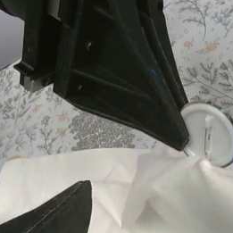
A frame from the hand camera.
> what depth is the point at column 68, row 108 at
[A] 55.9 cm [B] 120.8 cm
[A]
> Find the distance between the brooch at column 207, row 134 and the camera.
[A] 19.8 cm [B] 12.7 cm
[A]
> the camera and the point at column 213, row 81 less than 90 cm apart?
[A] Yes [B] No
[A]
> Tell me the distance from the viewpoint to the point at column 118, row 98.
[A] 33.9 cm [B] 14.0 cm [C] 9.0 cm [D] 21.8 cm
[D]
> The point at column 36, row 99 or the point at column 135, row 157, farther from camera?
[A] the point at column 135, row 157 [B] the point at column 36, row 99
[B]
